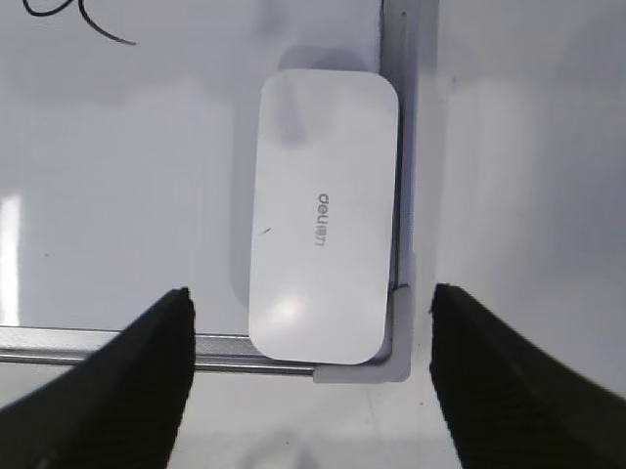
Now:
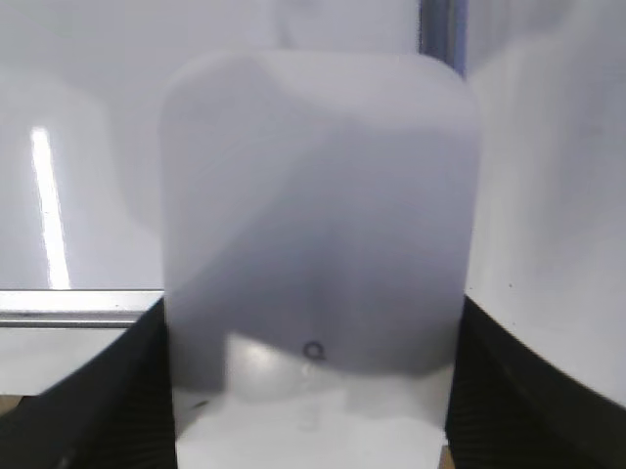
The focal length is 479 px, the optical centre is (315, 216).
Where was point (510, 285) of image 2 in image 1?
hidden
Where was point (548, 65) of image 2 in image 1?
[475, 159]
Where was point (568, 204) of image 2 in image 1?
[496, 273]
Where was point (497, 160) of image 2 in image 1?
[436, 233]
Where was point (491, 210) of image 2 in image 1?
[432, 275]
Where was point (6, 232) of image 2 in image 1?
out of view
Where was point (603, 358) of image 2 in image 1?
hidden
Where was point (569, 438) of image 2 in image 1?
on the gripper
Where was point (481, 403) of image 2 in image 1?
on the gripper
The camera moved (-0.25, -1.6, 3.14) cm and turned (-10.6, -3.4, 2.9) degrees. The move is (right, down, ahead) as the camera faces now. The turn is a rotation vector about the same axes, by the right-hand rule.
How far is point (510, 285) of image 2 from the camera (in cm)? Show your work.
In image 1: hidden, so can't triangulate
Depth by eye ≈ 22.2 cm
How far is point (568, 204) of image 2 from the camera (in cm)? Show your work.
In image 1: (496, 273)
Lens distortion: small
Corrected for the turn = (496, 273) rotated by (10.6, 3.4, -2.9) degrees = (529, 174)
Shift in x = 529 - 568 = -39 px
Pixels from centre = 529 - 315 = 214 px
Depth = (focal length × move right - pixels from centre × move ahead) / shift = (479 × (-0.25) - 214 × 3.14) / (-39) = (-119.75 - 671.96) / (-39) = -791.71 / (-39) = 20.3 cm
